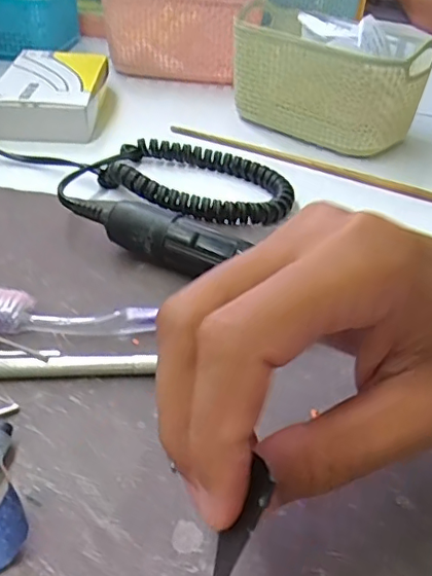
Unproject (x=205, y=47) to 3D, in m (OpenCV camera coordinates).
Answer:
(-0.010, -0.243, 0.577)

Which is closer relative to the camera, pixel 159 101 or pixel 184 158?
pixel 184 158

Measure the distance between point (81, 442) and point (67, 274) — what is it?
0.376 ft

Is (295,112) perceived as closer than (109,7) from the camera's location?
Yes

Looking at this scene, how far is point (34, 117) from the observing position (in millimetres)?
441

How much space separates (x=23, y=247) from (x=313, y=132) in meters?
0.260

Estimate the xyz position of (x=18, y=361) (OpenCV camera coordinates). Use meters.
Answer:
(-0.081, 0.030, 0.244)

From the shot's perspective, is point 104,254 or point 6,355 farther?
point 104,254

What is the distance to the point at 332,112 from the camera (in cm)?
45.0

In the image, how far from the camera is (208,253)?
0.300m

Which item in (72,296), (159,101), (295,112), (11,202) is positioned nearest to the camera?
(72,296)

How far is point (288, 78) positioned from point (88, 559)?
386 millimetres

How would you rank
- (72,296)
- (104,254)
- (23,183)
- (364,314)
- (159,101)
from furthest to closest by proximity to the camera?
(159,101) > (23,183) > (104,254) > (72,296) > (364,314)

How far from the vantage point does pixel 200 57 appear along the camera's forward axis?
583mm

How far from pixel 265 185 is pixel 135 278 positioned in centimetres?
14.1

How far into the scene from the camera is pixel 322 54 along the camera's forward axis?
42.5cm

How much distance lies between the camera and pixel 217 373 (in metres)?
0.128

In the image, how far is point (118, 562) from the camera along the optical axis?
0.609ft

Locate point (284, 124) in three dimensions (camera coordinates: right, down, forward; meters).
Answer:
(0.059, -0.140, 0.484)

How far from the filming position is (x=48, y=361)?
0.246 metres

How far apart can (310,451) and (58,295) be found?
18.7 centimetres

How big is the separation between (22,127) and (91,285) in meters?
0.202

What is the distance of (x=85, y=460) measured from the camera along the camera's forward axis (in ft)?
0.709
